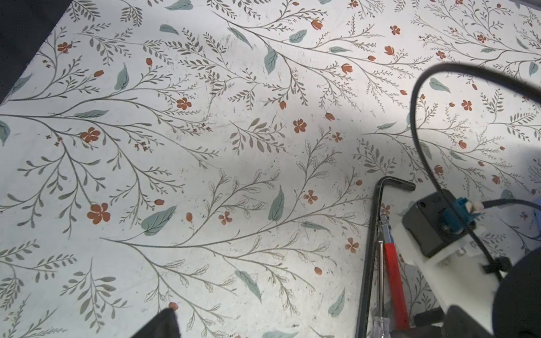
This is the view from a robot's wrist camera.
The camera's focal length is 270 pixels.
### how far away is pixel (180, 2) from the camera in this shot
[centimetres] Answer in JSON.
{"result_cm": 36.0}

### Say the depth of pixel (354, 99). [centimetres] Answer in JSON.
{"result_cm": 32.5}

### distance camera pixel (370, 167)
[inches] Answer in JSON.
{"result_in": 11.6}

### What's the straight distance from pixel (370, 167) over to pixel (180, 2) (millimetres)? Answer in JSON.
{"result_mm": 304}

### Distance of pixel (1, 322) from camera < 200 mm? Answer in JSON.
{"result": false}

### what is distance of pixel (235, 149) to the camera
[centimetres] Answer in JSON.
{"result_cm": 29.5}

